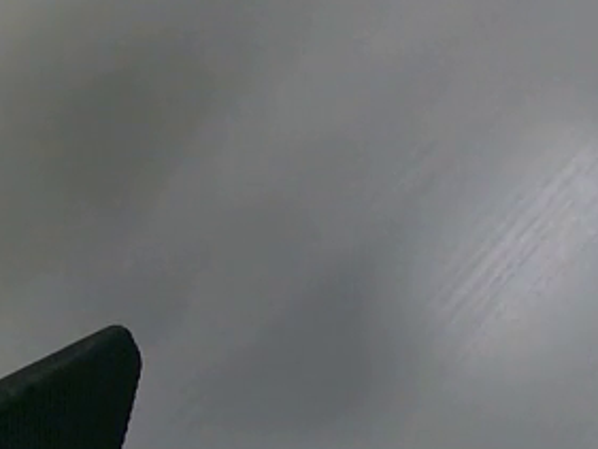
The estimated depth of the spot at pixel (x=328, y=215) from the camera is 270 millimeters.
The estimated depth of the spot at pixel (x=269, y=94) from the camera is 264 millimeters.
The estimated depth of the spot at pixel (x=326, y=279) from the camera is 269 millimeters.
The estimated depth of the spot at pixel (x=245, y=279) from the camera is 262 millimeters.
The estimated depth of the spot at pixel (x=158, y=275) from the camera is 254 millimeters.
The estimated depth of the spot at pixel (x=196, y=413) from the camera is 257 millimeters.
